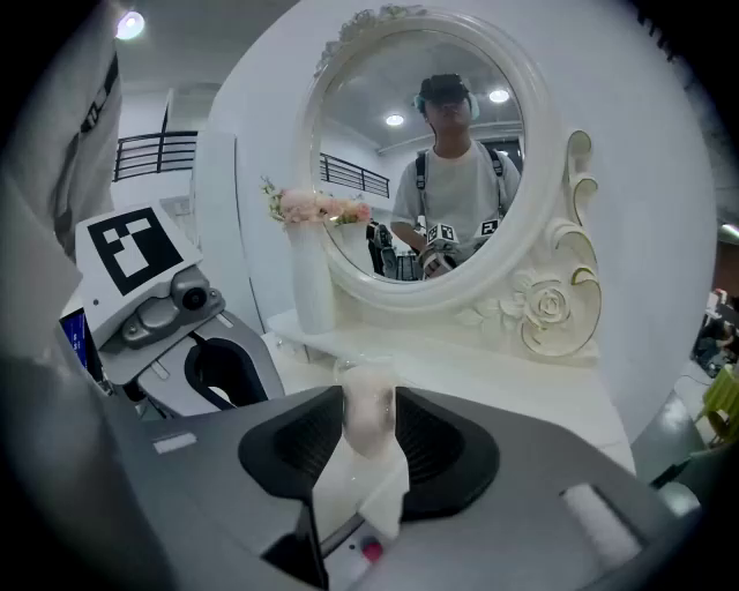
Question: Tell me the distance from the viewpoint to the spot at pixel (387,294). Measure in m.
Answer: roughly 0.331 meters

Question: Report the depth value at the small pale pink makeup bottle at (370,419). Measure in m.
Answer: roughly 0.097 meters

Question: Report the depth value at the spot at pixel (290,384). Measure in m.
Answer: roughly 0.349 meters

Question: Measure the straight-line distance from the small pale pink makeup bottle at (370,419) to the spot at pixel (310,323). Measure in m.
Answer: roughly 0.308 meters

Question: How far back is the spot at pixel (244,236) relative to the spot at pixel (491,278), as seen by the camera (m)?
Answer: roughly 0.658 meters

Question: From where this photo was taken, how far away is the spot at pixel (514,278) (m)?
Answer: roughly 0.198 meters

Question: Is it more than 0.3 meters from the camera to the spot at pixel (351,274)?
Answer: yes

